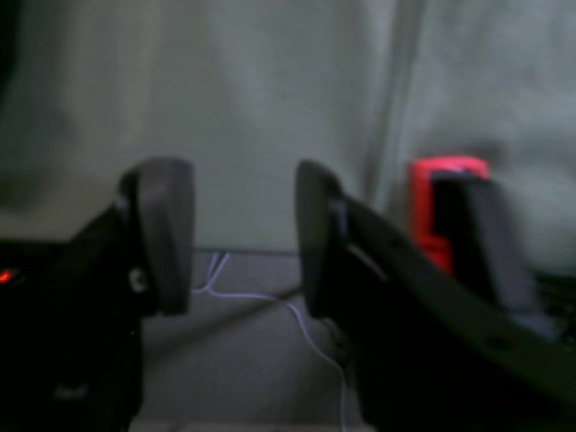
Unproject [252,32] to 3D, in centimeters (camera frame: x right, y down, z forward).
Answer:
(-1.5, -7.8, 15.6)

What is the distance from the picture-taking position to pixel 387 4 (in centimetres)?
16.9

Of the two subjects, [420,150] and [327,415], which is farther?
[327,415]

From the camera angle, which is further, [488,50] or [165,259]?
[488,50]

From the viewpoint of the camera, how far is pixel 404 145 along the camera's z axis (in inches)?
6.70

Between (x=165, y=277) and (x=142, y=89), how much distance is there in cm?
9.6

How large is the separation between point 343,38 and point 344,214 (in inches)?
4.26

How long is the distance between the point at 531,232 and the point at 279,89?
0.131m

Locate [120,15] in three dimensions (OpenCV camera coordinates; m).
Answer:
(-0.069, -0.083, 0.145)

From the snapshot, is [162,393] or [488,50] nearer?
[488,50]

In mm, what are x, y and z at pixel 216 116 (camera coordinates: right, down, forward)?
(-30, -42, 153)

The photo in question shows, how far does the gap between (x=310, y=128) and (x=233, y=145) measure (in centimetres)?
3.4

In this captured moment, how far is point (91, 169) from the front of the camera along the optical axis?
14.3 cm

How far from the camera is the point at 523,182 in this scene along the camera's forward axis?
18.0 cm

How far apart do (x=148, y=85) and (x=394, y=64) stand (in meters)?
0.107

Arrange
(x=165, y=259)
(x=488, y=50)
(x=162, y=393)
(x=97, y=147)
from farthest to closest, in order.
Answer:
(x=162, y=393) → (x=488, y=50) → (x=97, y=147) → (x=165, y=259)

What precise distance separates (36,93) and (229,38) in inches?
3.25

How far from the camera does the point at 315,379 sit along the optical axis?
1.002 m

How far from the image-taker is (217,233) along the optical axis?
15.2 centimetres

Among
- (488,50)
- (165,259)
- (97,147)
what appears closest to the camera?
(165,259)

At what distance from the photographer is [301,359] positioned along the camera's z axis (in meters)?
0.996

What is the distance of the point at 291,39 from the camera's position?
0.159 metres

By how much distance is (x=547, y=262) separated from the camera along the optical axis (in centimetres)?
18.3
